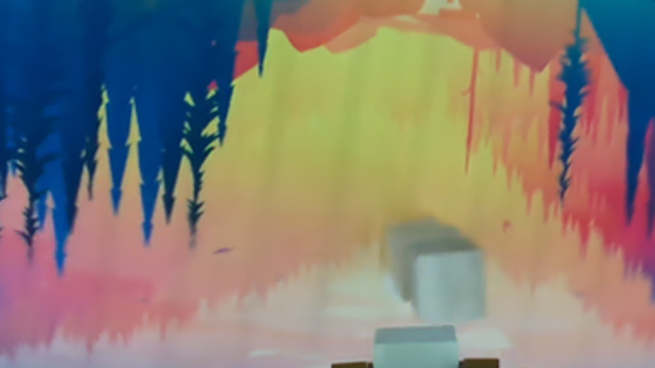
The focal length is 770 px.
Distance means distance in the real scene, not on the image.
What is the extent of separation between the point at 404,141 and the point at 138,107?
14.7 centimetres

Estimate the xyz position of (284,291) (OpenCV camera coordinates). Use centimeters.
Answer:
(-2.4, 6.1, 45.0)

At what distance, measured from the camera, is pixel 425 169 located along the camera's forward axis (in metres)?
0.443

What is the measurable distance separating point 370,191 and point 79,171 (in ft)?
0.520

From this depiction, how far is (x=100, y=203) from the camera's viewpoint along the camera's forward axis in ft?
1.462

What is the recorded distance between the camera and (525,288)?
1.476ft

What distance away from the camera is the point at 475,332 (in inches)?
17.78

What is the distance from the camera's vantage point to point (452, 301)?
0.329 meters

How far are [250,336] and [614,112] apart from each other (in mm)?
248

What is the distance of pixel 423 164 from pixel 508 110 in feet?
0.190

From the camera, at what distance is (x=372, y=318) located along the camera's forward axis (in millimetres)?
453

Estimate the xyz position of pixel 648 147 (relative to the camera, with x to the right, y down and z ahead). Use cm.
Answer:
(18.9, -2.2, 44.1)

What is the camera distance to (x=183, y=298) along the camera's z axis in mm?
450

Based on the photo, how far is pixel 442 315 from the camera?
0.330m

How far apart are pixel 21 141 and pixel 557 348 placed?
0.324 m

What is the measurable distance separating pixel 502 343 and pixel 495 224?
71 mm

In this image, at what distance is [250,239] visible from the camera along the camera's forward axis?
0.447 m

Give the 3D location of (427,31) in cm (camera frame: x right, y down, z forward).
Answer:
(5.6, -8.6, 43.5)
